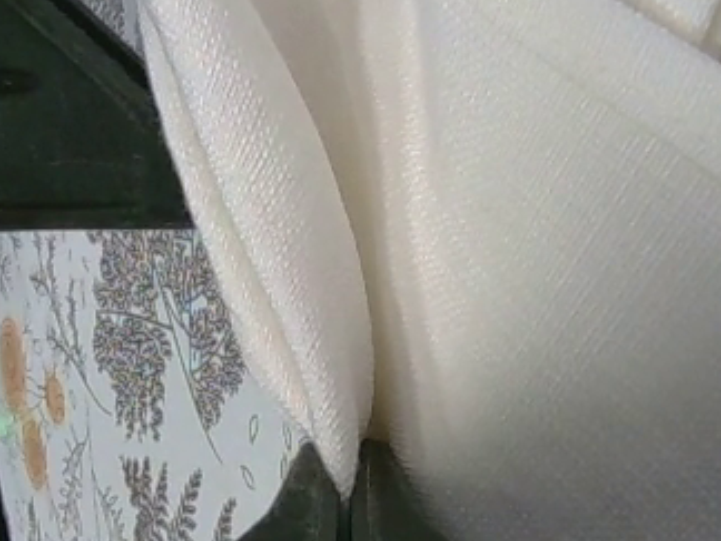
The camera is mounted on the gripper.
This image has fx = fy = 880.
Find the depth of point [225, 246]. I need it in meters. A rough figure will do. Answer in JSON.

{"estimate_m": 0.14}

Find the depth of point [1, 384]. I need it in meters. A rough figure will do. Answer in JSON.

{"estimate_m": 0.37}

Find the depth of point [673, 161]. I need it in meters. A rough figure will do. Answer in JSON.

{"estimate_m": 0.10}

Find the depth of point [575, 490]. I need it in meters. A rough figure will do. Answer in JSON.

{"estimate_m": 0.12}

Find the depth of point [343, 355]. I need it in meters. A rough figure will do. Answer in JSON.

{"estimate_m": 0.13}

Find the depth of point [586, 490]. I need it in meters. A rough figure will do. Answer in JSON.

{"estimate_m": 0.12}

